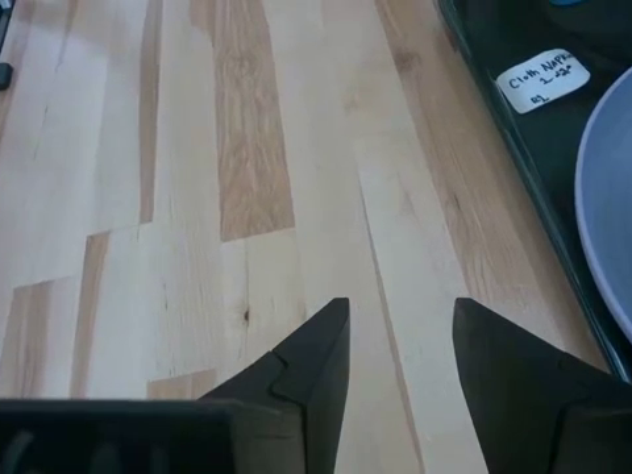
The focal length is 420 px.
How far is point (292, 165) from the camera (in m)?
0.279
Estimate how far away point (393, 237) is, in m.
0.245
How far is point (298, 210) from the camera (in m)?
0.261
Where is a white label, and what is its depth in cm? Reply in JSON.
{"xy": [543, 80], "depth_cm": 27.2}
